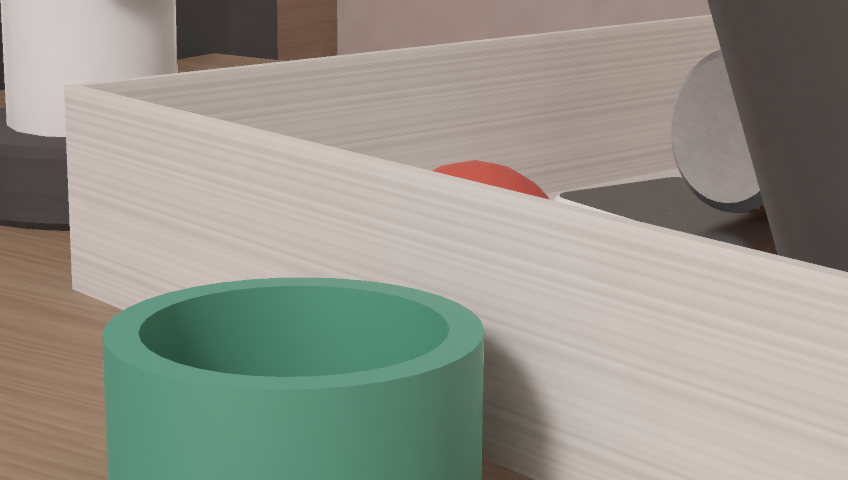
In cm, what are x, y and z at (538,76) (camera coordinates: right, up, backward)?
(5.0, 7.2, -76.7)

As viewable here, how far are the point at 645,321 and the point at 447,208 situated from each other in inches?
2.90

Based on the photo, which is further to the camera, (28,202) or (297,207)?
(28,202)

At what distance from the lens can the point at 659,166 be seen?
833 millimetres

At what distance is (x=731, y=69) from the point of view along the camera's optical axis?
0.458m

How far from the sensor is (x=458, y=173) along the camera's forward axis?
53.9 centimetres

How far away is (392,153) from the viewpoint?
0.719 m

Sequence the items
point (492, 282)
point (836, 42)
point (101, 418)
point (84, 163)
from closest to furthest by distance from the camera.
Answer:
point (836, 42)
point (492, 282)
point (101, 418)
point (84, 163)

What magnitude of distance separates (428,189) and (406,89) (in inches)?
9.75

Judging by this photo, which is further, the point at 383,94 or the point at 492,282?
the point at 383,94

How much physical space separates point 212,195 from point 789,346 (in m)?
0.227

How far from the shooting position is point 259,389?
1.256 feet

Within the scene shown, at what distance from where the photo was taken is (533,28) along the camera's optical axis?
11.739 ft

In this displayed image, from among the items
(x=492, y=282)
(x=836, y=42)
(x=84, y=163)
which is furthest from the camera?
(x=84, y=163)

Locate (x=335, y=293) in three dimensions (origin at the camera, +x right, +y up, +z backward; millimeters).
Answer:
(-24, -14, -464)

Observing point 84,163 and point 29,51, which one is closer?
point 84,163

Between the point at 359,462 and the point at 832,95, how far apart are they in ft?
0.457

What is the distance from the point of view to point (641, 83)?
0.813 metres

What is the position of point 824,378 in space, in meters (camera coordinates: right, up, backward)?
(0.088, -0.030, -0.383)

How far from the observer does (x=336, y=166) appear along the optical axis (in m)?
0.504

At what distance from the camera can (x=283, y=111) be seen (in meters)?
0.678

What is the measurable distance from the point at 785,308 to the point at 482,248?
99mm

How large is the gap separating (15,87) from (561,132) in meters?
0.240
